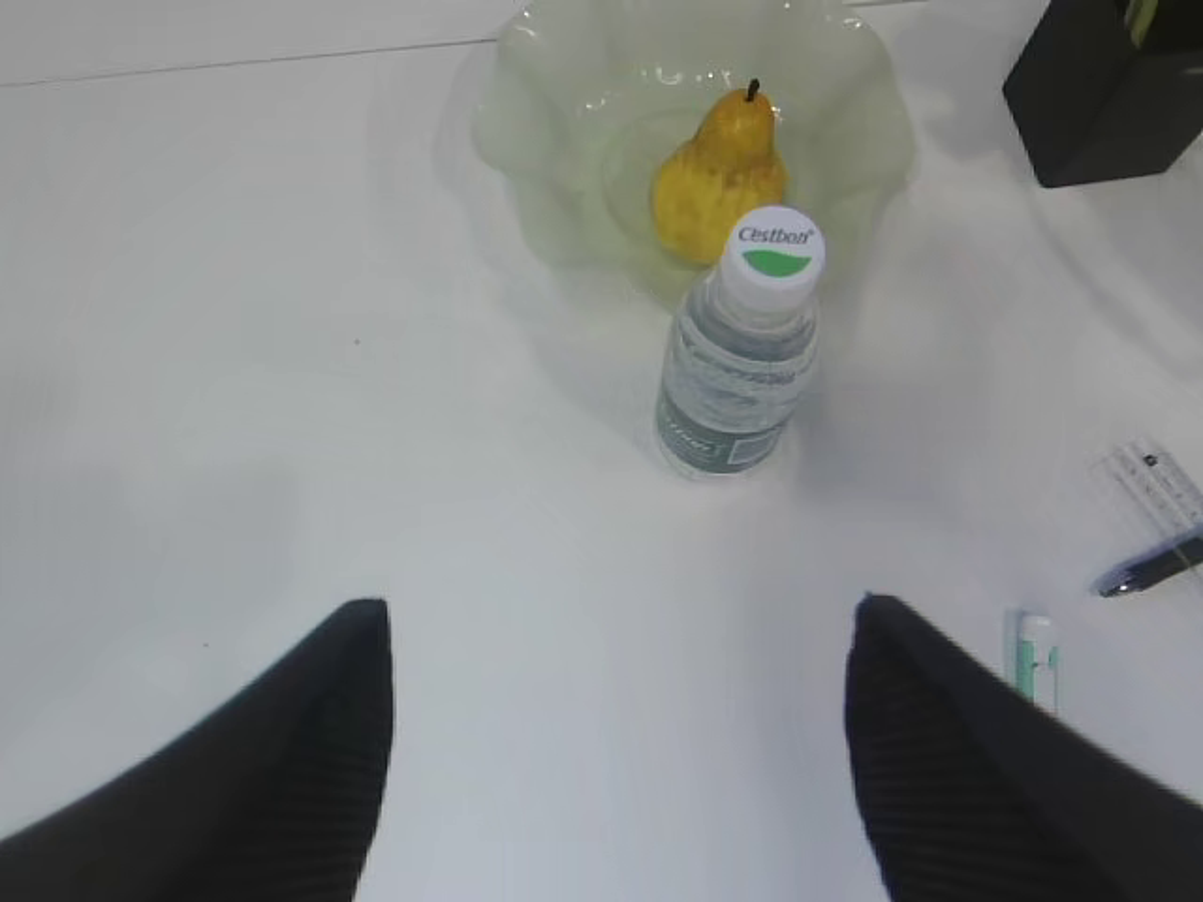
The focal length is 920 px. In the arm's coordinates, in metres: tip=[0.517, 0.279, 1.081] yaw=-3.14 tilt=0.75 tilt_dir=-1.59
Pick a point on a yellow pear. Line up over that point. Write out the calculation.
Yellow pear: at (724, 173)
Going straight down, the gripper lands at: (595, 759)
Gap right in the image ≈ 0.057 m
Gap up in the image ≈ 0.262 m
Image right, in the arm's axes = (cos(yaw), sin(yaw)) = (cos(-3.14), sin(-3.14)) = (-1.000, -0.002)
Image up, in the arm's axes = (-sin(yaw), cos(yaw)) = (0.002, -1.000)
Move = gap right * image right + gap up * image up = 0.057 * (-1.000, -0.002) + 0.262 * (0.002, -1.000) = (-0.056, -0.262) m
Goal = tip + move = (0.517, 0.279) + (-0.056, -0.262) = (0.461, 0.017) m
Distance to move = sqrt((-0.056)^2 + (-0.262)^2) = 0.268 m
Lined up already (within 0.02 m)? 0.268 >= 0.02, so no
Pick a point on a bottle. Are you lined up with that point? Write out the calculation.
Bottle: at (741, 352)
Going straight down, the gripper lands at: (595, 759)
Gap right in the image ≈ 0.049 m
Gap up in the image ≈ 0.134 m
Image right, in the arm's axes = (cos(yaw), sin(yaw)) = (cos(-3.14), sin(-3.14)) = (-1.000, -0.002)
Image up, in the arm's axes = (-sin(yaw), cos(yaw)) = (0.002, -1.000)
Move = gap right * image right + gap up * image up = 0.049 * (-1.000, -0.002) + 0.134 * (0.002, -1.000) = (-0.049, -0.134) m
Goal = tip + move = (0.517, 0.279) + (-0.049, -0.134) = (0.468, 0.145) m
Distance to move = sqrt((-0.049)^2 + (-0.134)^2) = 0.143 m
Lined up (within 0.02 m)? 0.143 >= 0.02, so no
